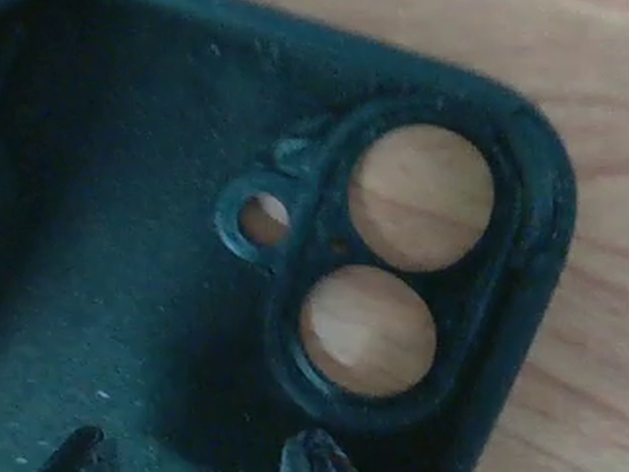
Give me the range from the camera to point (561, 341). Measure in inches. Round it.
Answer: 4in
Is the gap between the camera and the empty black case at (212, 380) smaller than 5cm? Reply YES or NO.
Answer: NO
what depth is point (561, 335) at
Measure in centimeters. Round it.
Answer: 9cm
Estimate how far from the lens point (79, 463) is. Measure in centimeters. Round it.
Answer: 8cm
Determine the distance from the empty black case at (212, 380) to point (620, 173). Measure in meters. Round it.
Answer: 0.05m
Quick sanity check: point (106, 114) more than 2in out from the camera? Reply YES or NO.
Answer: YES
